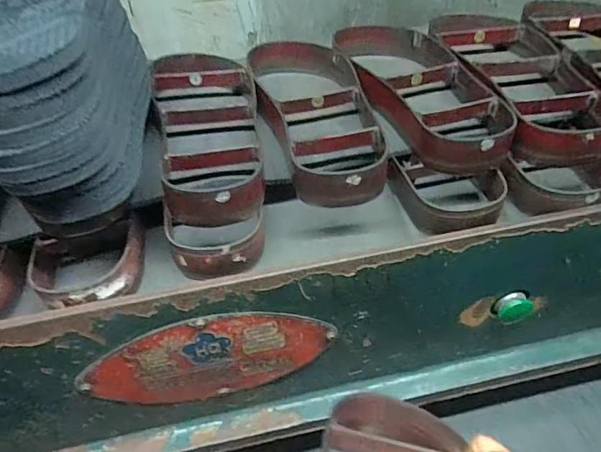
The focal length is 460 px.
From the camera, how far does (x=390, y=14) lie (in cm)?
145.4

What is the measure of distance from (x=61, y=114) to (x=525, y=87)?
1.619 feet

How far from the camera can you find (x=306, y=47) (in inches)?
22.63

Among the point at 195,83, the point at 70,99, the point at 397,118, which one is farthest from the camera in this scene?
the point at 195,83

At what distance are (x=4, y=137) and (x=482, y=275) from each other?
41.0 cm

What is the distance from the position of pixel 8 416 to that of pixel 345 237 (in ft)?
1.163

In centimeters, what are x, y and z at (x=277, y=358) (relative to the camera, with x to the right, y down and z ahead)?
(-2.3, 13.1, 46.0)

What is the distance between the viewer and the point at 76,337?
0.383 meters

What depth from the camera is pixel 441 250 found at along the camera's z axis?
1.334 feet

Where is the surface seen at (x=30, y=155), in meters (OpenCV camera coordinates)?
(-0.171, -0.044, 0.293)

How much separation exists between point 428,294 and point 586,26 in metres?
0.423

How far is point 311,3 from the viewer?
1.419m

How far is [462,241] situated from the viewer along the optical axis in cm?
40.6

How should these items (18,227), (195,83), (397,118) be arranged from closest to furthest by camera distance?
1. (18,227)
2. (397,118)
3. (195,83)

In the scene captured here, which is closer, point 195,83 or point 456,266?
point 456,266

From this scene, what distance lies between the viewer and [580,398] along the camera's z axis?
597mm

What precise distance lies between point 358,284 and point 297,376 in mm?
151

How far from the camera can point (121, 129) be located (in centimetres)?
35.5

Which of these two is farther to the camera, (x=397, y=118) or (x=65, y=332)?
(x=397, y=118)

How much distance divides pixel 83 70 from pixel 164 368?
27.0cm

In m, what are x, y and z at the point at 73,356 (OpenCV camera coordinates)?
(-0.194, 0.112, 0.395)

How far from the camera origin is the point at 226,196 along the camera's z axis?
0.364 metres

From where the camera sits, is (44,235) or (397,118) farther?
(397,118)
